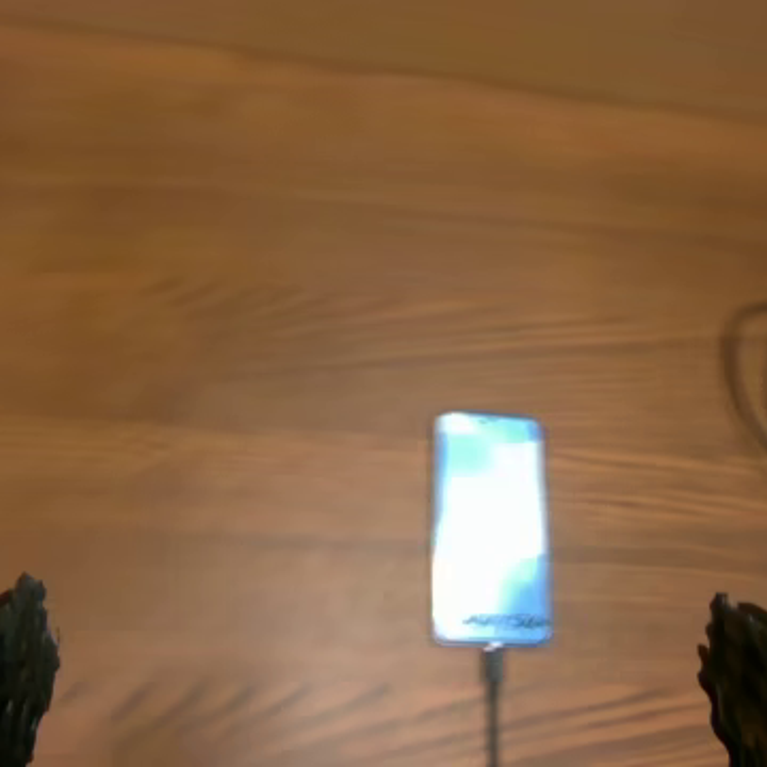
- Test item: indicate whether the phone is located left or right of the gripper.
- Right
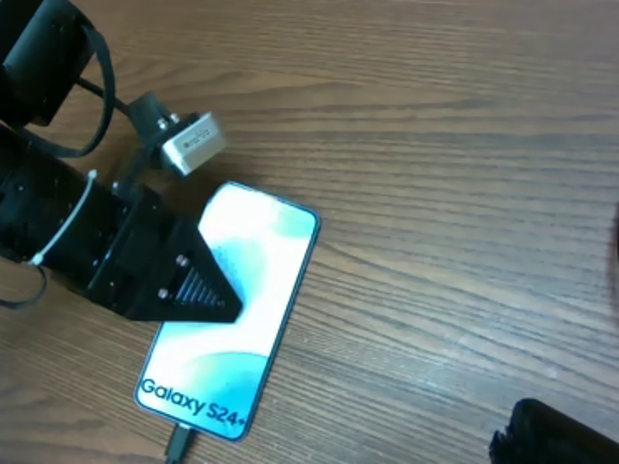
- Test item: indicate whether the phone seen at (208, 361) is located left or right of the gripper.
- Left
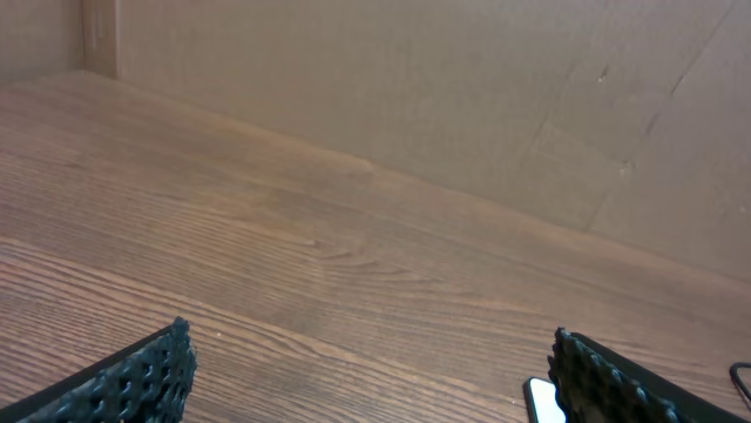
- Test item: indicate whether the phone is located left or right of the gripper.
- Right
